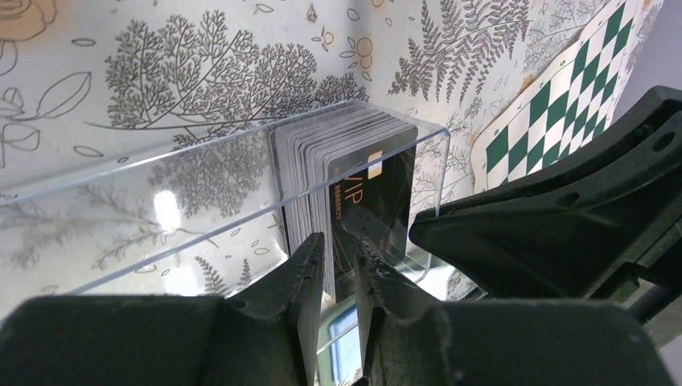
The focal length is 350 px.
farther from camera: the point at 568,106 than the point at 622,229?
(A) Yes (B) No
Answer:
(A) Yes
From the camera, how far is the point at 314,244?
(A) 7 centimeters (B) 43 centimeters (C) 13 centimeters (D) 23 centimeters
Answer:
(C) 13 centimeters
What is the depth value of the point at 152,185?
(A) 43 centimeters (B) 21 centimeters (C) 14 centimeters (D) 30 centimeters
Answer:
(C) 14 centimeters
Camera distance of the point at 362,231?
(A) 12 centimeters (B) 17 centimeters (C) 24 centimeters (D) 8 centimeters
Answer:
(B) 17 centimeters
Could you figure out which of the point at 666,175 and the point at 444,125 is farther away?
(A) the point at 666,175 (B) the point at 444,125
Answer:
(B) the point at 444,125
